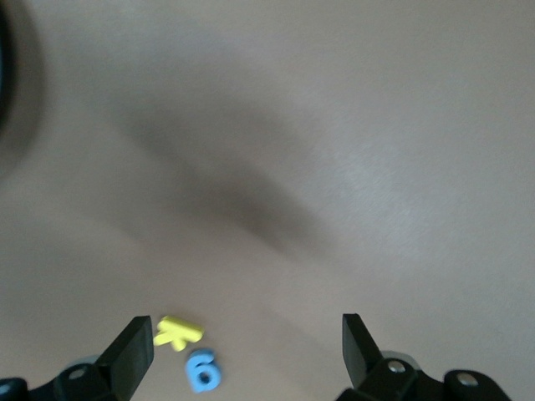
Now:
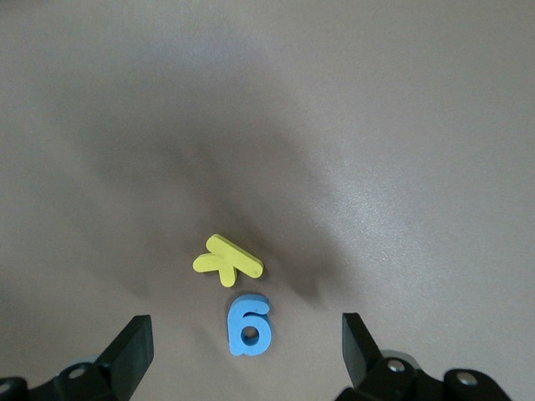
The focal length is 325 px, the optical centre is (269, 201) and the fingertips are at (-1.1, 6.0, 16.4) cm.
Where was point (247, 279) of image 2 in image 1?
[195, 341]
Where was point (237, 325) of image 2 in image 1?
[193, 373]
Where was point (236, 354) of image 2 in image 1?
[196, 392]
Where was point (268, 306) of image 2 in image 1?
[213, 356]
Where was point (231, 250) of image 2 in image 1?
[177, 326]
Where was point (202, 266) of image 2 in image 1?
[159, 340]
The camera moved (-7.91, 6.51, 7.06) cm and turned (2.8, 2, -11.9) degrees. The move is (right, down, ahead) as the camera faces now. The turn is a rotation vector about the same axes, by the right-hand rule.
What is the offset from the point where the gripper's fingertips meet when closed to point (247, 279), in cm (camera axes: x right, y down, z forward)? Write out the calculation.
Match in image 1: (195, 341)
Lens distortion: small
Without the rotation = (195, 341) rotated by (-2.8, -2, 11.9) degrees = (151, 341)
Parallax in x = 151 - 247 = -96 px
Pixels from centre = 151 - 269 = -118 px
Depth = (focal length * move right - pixels from centre * move ahead) / parallax = (325 * (-7.91) - (-118) * 7.06) / (-96) = (-2570.75 - (-833.08)) / (-96) = -1737.67 / (-96) = 18.1 cm
Right of the camera = (x - centre x) * depth / focal length = (247 - 269) * 18.1 / 325 = -1.2 cm
Down from the camera = (y - centre y) * depth / focal length = (279 - 201) * 18.1 / 325 = 4.3 cm
From the fingertips = (right, down, depth) - fingertips = (-1.2, 4.3, 18.1) - (-1.1, 6.0, 16.4) = (-0.1, -1.7, 1.7) cm
Would closing now pinch that exact spot? no
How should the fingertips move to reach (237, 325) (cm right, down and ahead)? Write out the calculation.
Match in image 1: (193, 373)
Lens distortion: small
Without the rotation = (193, 373) rotated by (-2.8, -2, 11.9) degrees = (142, 374)
Parallax in x = 142 - 237 = -95 px
Pixels from centre = 142 - 269 = -127 px
Depth = (focal length * move right - pixels from centre * move ahead) / parallax = (325 * (-7.91) - (-127) * 7.06) / (-95) = (-2570.75 - (-896.62)) / (-95) = -1674.13 / (-95) = 17.6 cm
Right of the camera = (x - centre x) * depth / focal length = (237 - 269) * 17.6 / 325 = -1.7 cm
Down from the camera = (y - centre y) * depth / focal length = (325 - 201) * 17.6 / 325 = 6.7 cm
From the fingertips = (right, down, depth) - fingertips = (-1.7, 6.7, 17.6) - (-1.1, 6.0, 16.4) = (-0.6, 0.7, 1.2) cm
Would closing now pinch that exact spot? maybe
